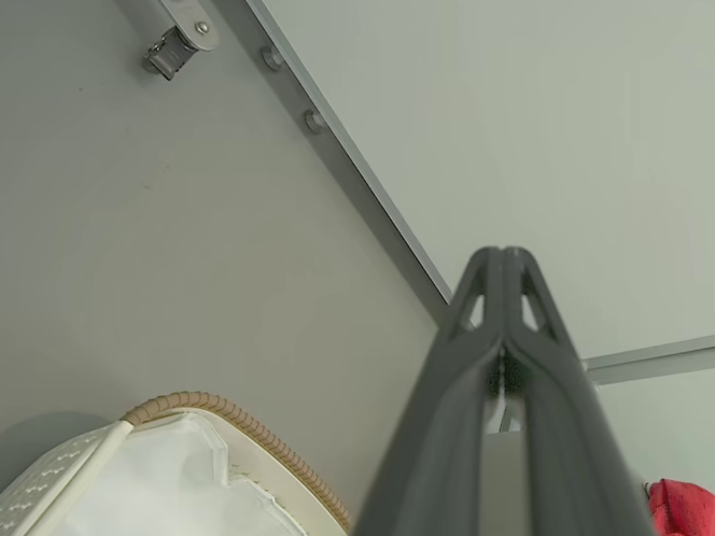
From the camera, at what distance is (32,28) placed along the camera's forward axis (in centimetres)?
61.4

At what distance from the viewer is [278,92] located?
883mm

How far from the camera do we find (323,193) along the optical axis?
902 millimetres

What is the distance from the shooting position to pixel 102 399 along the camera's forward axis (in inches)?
21.82

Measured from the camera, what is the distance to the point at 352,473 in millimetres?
754

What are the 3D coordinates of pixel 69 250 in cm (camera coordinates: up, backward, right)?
(1.7, -57.4, -27.2)

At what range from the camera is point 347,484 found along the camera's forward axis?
29.13 inches

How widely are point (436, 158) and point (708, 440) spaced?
79.8 cm

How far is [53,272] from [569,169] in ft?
2.053

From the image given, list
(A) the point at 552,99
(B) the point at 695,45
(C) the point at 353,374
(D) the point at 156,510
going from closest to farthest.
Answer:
(D) the point at 156,510 → (B) the point at 695,45 → (A) the point at 552,99 → (C) the point at 353,374

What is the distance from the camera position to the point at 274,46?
2.683ft

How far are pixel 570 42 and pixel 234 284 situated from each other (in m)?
0.528

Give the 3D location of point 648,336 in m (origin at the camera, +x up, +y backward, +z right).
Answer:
(-0.122, -0.838, 0.512)

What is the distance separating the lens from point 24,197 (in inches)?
21.99

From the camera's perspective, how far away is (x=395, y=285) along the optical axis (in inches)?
38.40

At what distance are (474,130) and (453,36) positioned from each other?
13.2cm

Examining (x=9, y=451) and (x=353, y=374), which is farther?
(x=353, y=374)

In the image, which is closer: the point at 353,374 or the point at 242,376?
the point at 242,376

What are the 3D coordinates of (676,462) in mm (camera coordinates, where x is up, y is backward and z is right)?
(-424, -992, 678)

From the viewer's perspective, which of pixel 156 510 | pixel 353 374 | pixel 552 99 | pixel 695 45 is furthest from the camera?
pixel 353 374

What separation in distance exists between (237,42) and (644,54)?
593 millimetres

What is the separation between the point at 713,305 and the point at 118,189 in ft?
2.812

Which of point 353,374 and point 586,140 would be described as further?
point 353,374
